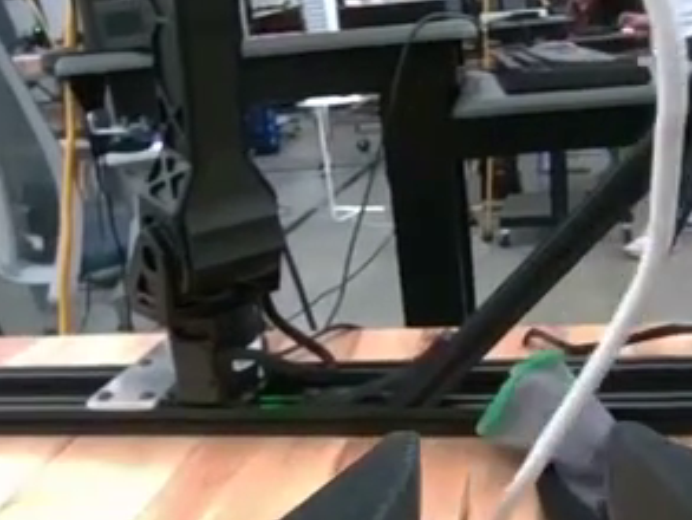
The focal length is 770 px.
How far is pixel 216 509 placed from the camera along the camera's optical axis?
1.394 ft

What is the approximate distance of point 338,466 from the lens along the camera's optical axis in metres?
0.447

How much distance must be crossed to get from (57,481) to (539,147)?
567mm

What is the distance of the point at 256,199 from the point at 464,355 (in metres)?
0.160

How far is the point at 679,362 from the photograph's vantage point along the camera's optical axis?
0.475 m

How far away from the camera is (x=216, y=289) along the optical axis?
0.491 metres

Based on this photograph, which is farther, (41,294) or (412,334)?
(41,294)

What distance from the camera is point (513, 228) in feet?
11.101

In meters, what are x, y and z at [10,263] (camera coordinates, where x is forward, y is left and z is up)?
(2.045, 0.826, -0.015)

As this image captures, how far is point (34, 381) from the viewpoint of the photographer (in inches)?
23.35

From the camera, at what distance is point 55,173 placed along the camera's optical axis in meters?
2.015

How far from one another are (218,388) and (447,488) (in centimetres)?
17.3

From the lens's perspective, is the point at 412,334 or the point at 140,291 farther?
the point at 412,334

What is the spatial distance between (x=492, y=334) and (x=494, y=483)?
3.44 inches

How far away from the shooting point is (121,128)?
93.5 centimetres

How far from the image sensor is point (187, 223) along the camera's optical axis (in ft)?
1.527

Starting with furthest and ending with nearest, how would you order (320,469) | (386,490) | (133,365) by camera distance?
(133,365)
(320,469)
(386,490)

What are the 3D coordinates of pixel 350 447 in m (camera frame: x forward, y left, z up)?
(0.465, -0.004, -0.115)

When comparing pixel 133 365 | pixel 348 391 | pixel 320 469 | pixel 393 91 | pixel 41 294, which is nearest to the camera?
pixel 320 469

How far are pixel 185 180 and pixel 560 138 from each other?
47.4cm

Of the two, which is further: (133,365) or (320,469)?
(133,365)

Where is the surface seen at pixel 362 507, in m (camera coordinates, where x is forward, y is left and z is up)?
(0.075, -0.002, -0.025)

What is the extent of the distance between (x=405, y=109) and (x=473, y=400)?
43.8 centimetres
